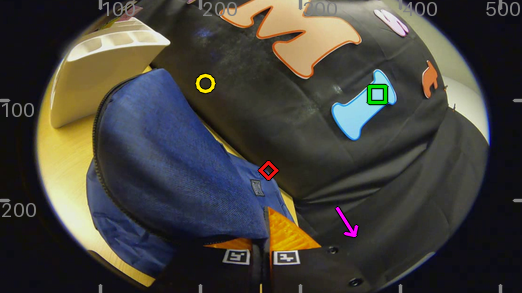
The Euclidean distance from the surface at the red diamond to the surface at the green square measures 493 millimeters.
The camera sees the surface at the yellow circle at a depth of 387 millimeters.
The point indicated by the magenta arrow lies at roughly 511 millimeters from the camera.
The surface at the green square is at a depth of 375 millimeters.
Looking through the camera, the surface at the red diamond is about 510 millimeters away.
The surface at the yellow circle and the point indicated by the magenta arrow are 952 millimeters apart.
